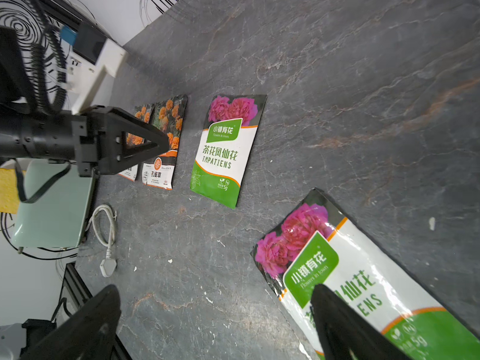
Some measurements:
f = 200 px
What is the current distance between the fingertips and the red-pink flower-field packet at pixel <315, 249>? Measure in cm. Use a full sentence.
Right now, the red-pink flower-field packet at pixel <315, 249> is 14.0 centimeters from the gripper tips.
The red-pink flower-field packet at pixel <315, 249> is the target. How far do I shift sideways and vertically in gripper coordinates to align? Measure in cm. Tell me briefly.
You'd move 9.5 centimeters right and 5.7 centimeters down.
